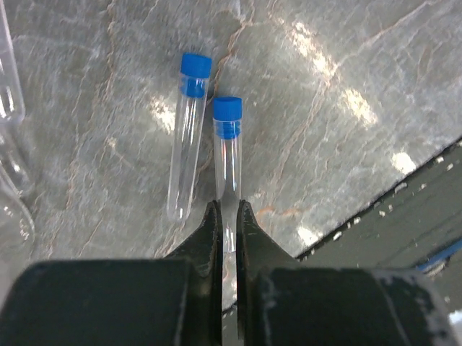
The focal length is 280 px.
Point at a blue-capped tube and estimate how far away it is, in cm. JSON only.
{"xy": [195, 73], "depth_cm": 12.0}
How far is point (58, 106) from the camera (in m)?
0.132
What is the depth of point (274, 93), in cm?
13.3
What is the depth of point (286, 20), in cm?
12.0
